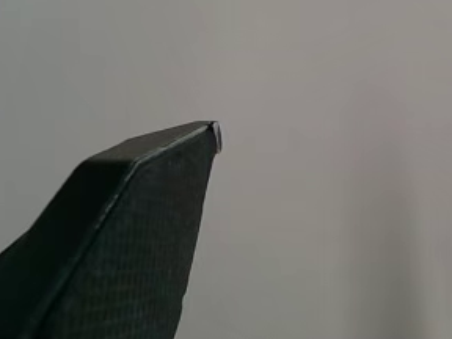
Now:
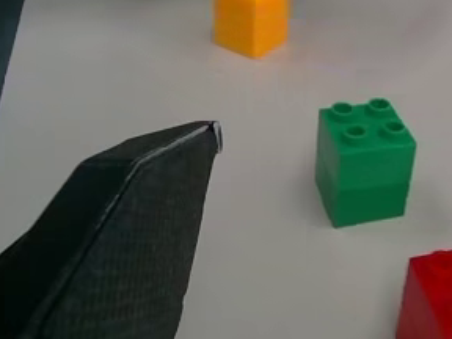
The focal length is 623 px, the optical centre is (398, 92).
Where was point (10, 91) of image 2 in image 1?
out of view
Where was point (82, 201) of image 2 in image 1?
on the gripper
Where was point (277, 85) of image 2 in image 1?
out of view
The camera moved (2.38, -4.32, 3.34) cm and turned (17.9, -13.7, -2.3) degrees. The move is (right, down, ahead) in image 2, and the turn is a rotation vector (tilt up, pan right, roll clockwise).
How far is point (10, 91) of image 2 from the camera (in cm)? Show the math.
Match in image 1: out of view, so can't triangulate
Depth: about 29.8 cm
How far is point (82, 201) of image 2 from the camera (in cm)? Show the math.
Match in image 1: it moves with the camera, so can't triangulate
Depth: about 6.7 cm
